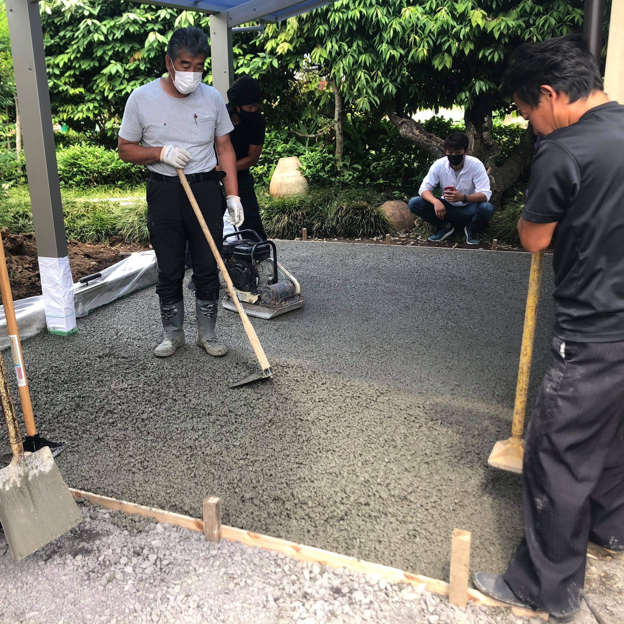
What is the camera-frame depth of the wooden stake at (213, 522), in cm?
209.4
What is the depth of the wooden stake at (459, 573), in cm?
176.4
